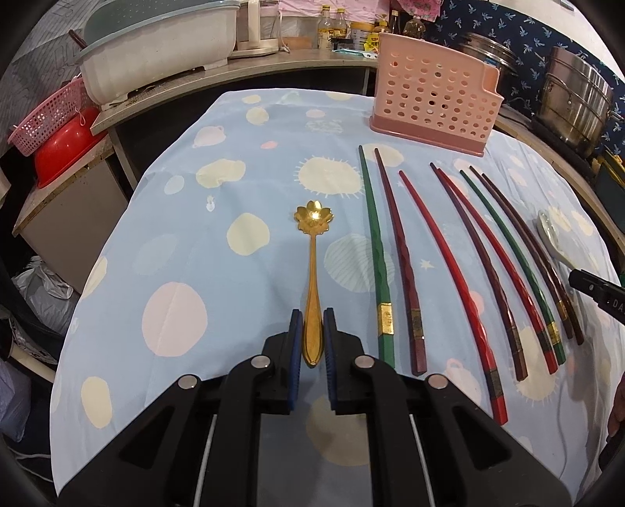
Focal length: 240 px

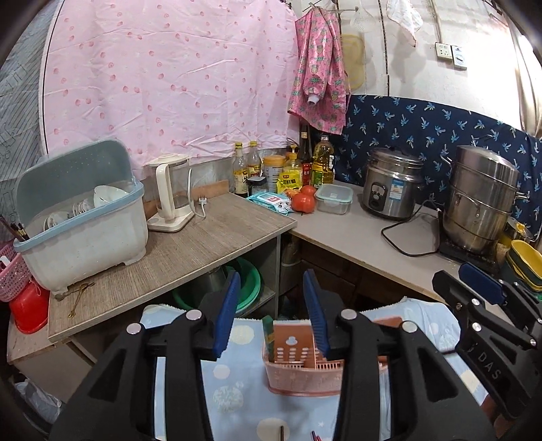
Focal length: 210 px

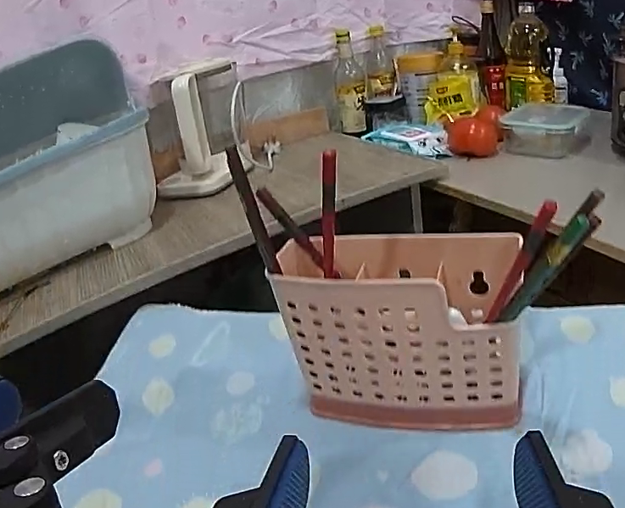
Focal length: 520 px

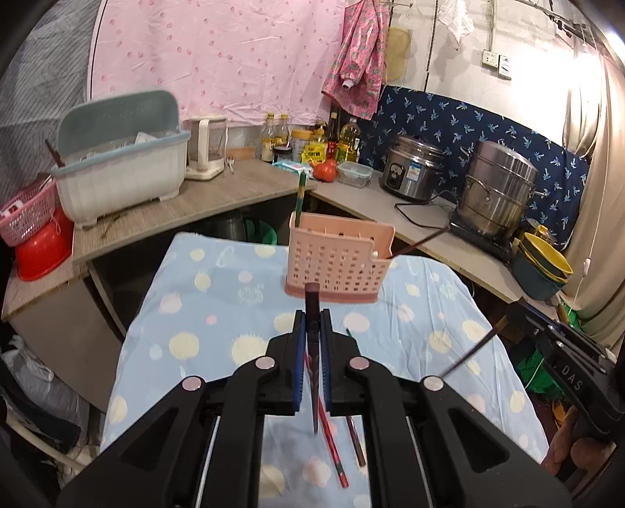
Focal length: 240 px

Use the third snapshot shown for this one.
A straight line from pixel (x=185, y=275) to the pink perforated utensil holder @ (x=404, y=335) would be 45.3 cm long.
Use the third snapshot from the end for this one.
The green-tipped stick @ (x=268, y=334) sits 15.5 cm from the camera.
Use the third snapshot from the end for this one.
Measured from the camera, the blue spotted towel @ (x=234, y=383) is 27.3 cm away.
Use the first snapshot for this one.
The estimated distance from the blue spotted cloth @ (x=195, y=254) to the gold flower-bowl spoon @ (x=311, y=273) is 8.4 cm.
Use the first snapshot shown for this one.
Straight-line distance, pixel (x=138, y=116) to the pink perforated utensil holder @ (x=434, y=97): 53.2 cm.
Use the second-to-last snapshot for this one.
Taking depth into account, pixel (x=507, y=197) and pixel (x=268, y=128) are 55.3 cm apart.
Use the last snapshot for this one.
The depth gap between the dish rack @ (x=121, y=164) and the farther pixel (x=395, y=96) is 61.8 cm.
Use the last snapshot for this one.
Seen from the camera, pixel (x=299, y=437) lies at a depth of 24.2 cm.
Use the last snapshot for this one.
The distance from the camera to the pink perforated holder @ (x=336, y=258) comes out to 40.3 cm.
